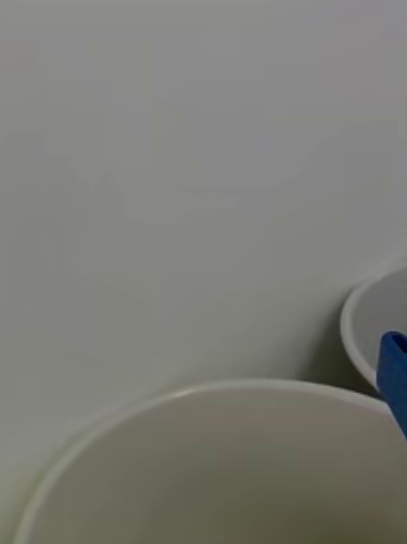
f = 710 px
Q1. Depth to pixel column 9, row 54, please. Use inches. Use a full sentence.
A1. The camera is separated from pixel column 9, row 54 by 10.5in.

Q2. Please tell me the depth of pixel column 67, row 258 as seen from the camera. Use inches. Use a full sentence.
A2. From the lens, pixel column 67, row 258 is about 12.4in away.

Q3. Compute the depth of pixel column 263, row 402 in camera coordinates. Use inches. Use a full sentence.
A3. The range from the camera to pixel column 263, row 402 is 15.3in.

